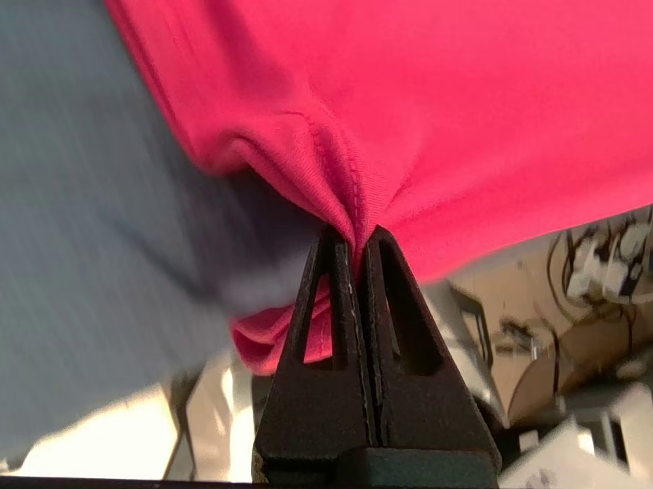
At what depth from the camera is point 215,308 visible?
21.0 cm

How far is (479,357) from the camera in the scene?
76.1 cm

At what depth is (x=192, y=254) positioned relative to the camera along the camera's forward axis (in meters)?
0.20

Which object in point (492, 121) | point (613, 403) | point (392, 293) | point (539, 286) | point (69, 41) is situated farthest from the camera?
point (539, 286)

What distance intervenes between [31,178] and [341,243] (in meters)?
0.12

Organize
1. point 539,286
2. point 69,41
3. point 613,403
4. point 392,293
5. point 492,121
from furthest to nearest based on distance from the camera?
point 539,286
point 613,403
point 492,121
point 69,41
point 392,293

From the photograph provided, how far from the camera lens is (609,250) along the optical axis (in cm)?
119.9

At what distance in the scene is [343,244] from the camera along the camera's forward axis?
0.12m

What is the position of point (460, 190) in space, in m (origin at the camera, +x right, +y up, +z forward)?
(0.059, 0.024, 0.199)

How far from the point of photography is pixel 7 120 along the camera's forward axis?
0.15 m

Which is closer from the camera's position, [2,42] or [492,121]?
[2,42]

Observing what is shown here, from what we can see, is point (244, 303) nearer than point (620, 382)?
Yes

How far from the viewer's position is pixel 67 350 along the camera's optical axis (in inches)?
7.15

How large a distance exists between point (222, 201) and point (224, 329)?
6.6 centimetres

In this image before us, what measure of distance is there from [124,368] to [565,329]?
4.311 feet

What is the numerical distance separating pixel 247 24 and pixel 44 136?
0.275 ft

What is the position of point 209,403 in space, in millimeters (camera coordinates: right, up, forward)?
(-151, -204, 561)

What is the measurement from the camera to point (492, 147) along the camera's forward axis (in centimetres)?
20.9

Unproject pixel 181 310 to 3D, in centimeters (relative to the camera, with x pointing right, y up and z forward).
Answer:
(-6.7, -3.0, 20.1)

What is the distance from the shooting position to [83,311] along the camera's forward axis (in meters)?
0.18

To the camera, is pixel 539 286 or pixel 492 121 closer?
pixel 492 121

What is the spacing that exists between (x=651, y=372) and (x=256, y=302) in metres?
0.45

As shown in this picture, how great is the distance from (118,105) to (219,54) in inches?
1.71
